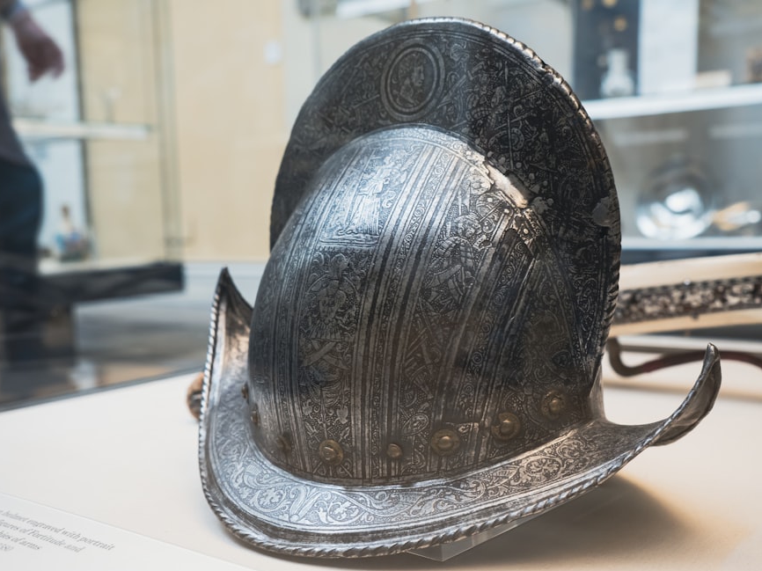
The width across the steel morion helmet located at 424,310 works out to 28.2 centimetres.
